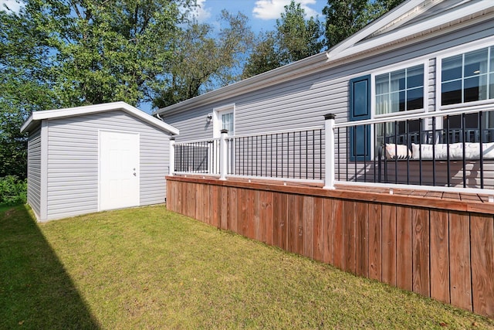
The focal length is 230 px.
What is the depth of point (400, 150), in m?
3.214
